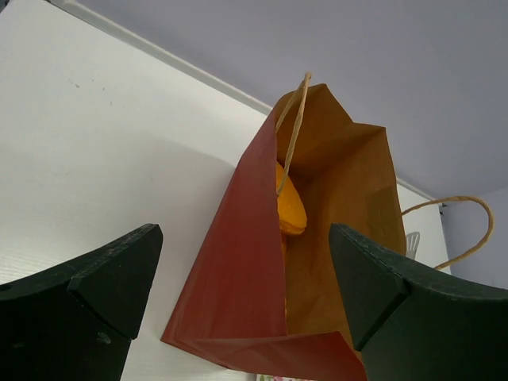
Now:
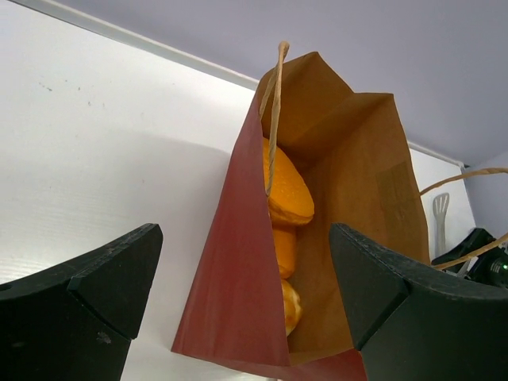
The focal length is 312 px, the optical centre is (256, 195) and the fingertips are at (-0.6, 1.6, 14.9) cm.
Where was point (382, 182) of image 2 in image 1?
[369, 202]
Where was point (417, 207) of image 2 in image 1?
[398, 225]
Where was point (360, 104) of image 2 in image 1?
[357, 133]
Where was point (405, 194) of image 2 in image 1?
[388, 213]
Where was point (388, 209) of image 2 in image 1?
[373, 226]
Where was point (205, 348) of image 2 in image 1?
[200, 333]
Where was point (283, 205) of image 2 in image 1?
[281, 215]
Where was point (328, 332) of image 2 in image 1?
[312, 328]
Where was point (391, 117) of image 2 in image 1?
[382, 147]
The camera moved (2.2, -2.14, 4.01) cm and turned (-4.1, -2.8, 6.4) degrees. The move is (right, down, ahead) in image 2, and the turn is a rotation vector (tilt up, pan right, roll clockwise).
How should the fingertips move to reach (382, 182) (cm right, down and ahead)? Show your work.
Match in image 1: (369, 202)
Lens distortion: small
Corrected for the turn = (369, 202) rotated by (4.1, 2.8, -6.4) degrees = (386, 166)
Parallax in y = 166 - 182 = -16 px
Pixels from centre = 166 - 195 = -29 px
Depth = (focal length * move down - pixels from centre * move ahead) / parallax = (312 * (-2.14) - (-29) * 4.01) / (-16) = (-667.68 - (-116.29)) / (-16) = -551.39 / (-16) = 34.5 cm
Right of the camera = (x - centre x) * depth / focal length = (382 - 256) * 34.5 / 312 = 13.9 cm
Down from the camera = (y - centre y) * depth / focal length = (182 - 195) * 34.5 / 312 = -1.4 cm
From the fingertips = (right, down, depth) - fingertips = (13.9, -1.4, 34.5) - (-0.6, 1.6, 14.9) = (14.5, -3.0, 19.6) cm
Would the fingertips close on that exact spot? no
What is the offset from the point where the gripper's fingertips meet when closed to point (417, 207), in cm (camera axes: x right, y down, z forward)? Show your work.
Match in image 1: (398, 225)
Lens distortion: small
Corrected for the turn = (398, 225) rotated by (4.1, 2.8, -6.4) degrees = (418, 186)
Parallax in y = 186 - 207 = -21 px
Pixels from centre = 186 - 195 = -9 px
Depth = (focal length * move down - pixels from centre * move ahead) / parallax = (312 * (-2.14) - (-9) * 4.01) / (-21) = (-667.68 - (-36.09)) / (-21) = -631.59 / (-21) = 30.1 cm
Right of the camera: about 15.8 cm
Down from the camera: about 1.2 cm
From the fingertips = (right, down, depth) - fingertips = (15.8, 1.2, 30.1) - (-0.6, 1.6, 14.9) = (16.4, -0.4, 15.2) cm
Would the fingertips close on that exact spot? no
